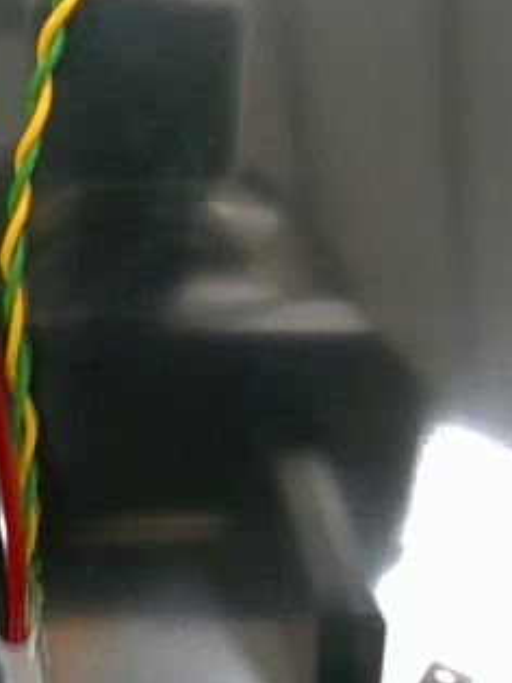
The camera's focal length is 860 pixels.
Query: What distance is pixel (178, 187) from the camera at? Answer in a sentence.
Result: In camera coordinates, pixel (178, 187) has a depth of 8.8 centimeters.
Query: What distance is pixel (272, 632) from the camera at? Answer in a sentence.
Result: In camera coordinates, pixel (272, 632) has a depth of 10.7 centimeters.
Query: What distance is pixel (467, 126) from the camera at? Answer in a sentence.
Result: In camera coordinates, pixel (467, 126) has a depth of 8.9 centimeters.
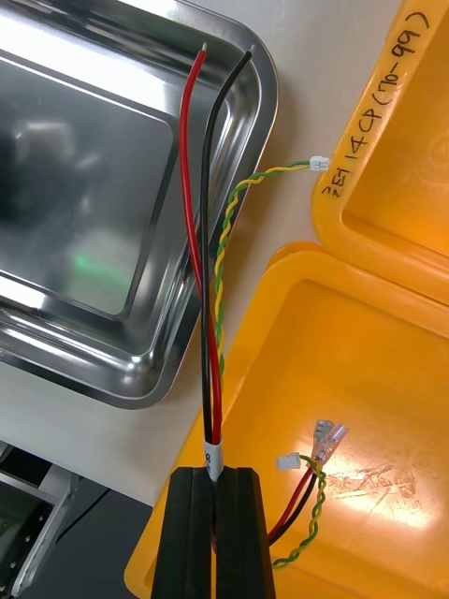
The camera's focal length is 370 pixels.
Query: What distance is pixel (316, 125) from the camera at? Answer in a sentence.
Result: In camera coordinates, pixel (316, 125) has a depth of 22.3 centimeters.
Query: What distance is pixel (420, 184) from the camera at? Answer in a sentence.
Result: In camera coordinates, pixel (420, 184) has a depth of 22.5 centimeters.
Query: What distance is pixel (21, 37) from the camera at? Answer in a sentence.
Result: In camera coordinates, pixel (21, 37) has a depth of 22.9 centimeters.
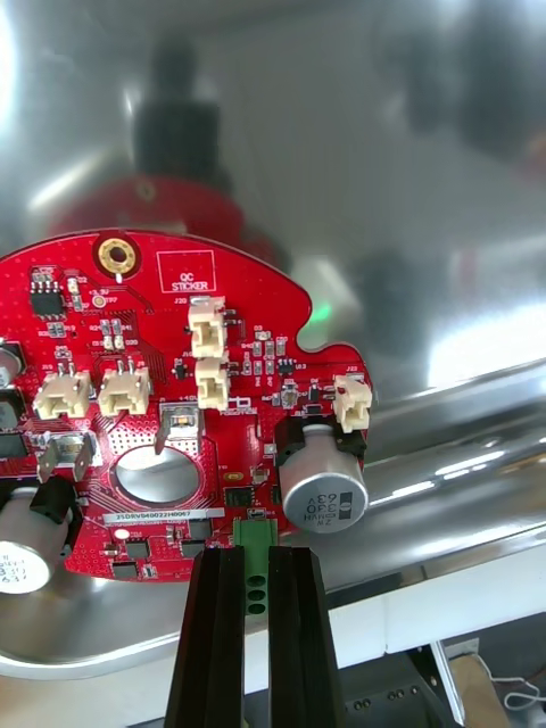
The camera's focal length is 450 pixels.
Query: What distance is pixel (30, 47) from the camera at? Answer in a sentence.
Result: In camera coordinates, pixel (30, 47) has a depth of 9.3 centimeters.
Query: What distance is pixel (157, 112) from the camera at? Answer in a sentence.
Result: In camera coordinates, pixel (157, 112) has a depth of 10.2 centimeters.
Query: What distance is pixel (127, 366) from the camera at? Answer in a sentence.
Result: In camera coordinates, pixel (127, 366) has a depth of 10.4 centimeters.
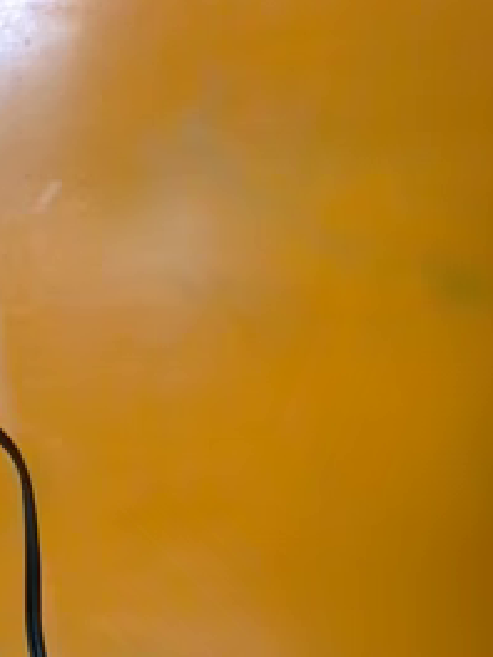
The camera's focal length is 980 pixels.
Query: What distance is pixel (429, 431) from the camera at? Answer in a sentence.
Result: In camera coordinates, pixel (429, 431) has a depth of 20.9 centimeters.
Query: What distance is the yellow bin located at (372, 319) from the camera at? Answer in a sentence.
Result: In camera coordinates, the yellow bin located at (372, 319) has a depth of 20.5 centimeters.
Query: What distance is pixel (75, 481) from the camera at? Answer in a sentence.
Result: In camera coordinates, pixel (75, 481) has a depth of 21.2 centimeters.
